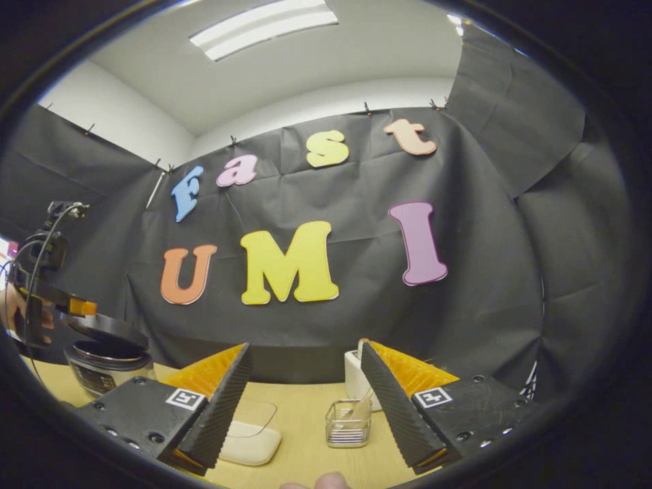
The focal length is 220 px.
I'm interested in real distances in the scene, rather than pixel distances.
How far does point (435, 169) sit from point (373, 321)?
765mm

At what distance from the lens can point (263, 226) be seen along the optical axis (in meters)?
0.863

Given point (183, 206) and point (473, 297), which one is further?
point (183, 206)

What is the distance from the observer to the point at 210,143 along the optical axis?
6.691 feet

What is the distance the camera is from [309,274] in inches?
29.54

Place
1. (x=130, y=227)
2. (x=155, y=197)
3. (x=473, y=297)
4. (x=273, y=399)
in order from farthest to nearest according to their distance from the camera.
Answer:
1. (x=155, y=197)
2. (x=130, y=227)
3. (x=473, y=297)
4. (x=273, y=399)

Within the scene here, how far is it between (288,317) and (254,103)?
2.735 metres

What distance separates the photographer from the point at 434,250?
2.284 feet

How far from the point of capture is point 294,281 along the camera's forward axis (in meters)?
0.751

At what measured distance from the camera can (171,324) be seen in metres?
0.688

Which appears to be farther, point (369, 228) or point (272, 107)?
point (272, 107)

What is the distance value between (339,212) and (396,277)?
0.358m

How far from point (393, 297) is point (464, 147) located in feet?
3.011

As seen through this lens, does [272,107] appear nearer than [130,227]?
No

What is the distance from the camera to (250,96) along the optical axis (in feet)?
6.331

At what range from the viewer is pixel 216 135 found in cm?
208.5

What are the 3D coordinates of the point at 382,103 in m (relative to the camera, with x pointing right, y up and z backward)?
(0.609, 1.610, -1.711)

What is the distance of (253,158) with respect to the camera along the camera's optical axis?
1097 mm

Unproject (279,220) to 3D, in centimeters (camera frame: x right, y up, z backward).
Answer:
(-18.8, 11.2, -86.8)

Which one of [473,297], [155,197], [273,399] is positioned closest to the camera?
[273,399]

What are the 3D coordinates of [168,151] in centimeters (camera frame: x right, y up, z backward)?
(-174.6, 123.2, -176.2)

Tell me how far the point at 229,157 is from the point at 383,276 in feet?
3.724

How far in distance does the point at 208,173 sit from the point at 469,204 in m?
1.346
